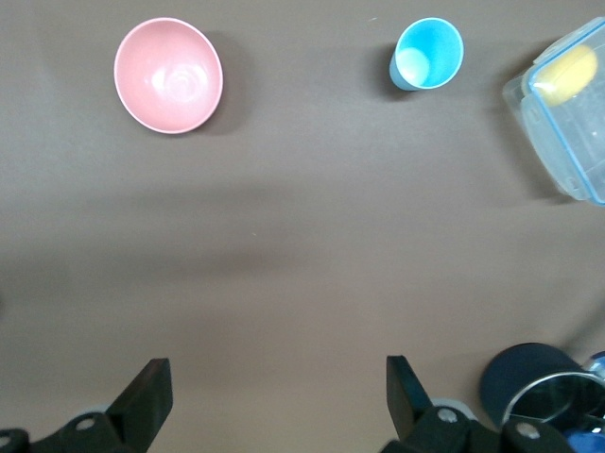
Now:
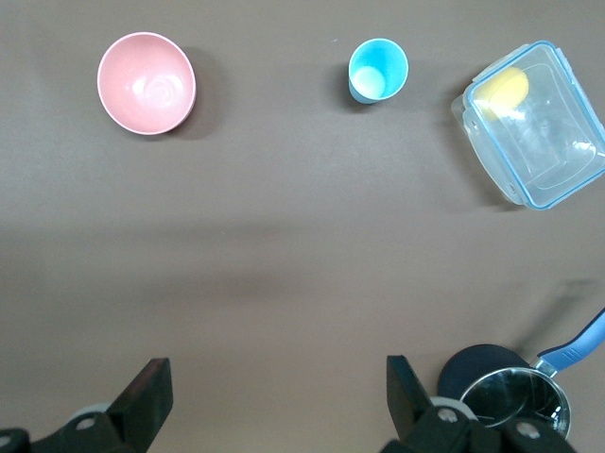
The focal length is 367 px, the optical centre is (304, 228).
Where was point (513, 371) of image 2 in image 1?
[567, 375]
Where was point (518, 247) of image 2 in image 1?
[571, 242]
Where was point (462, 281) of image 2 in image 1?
[509, 279]
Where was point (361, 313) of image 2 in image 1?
[401, 314]
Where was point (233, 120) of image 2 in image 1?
[262, 112]
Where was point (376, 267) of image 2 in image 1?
[418, 266]
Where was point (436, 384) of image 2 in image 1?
[478, 383]
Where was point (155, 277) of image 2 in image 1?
[184, 282]
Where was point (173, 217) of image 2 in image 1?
[201, 219]
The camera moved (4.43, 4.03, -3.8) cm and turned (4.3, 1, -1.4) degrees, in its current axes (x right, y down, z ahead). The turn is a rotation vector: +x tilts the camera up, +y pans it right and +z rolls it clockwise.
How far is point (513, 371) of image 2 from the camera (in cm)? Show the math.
In image 1: (567, 375)
Lens distortion: small
Corrected for the turn = (567, 375) rotated by (-4.3, -1, 1.4) degrees = (562, 412)
Shift in x = 562 - 513 = 49 px
Pixels from centre = 562 - 304 = 258 px
Depth = (focal length · move right - pixels from centre · move ahead) / shift = (367 · 4.43 - 258 · (-3.8)) / 49 = (1625.81 - (-980.4)) / 49 = 2606.21 / 49 = 53.2 cm
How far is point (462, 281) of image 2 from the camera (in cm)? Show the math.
In image 1: (509, 279)
Lens distortion: small
Corrected for the turn = (509, 279) rotated by (-4.3, -1, 1.4) degrees = (502, 312)
Shift in x = 502 - 462 = 40 px
Pixels from centre = 502 - 304 = 198 px
Depth = (focal length · move right - pixels from centre · move ahead) / shift = (367 · 4.43 - 198 · (-3.8)) / 40 = (1625.81 - (-752.4)) / 40 = 2378.21 / 40 = 59.5 cm
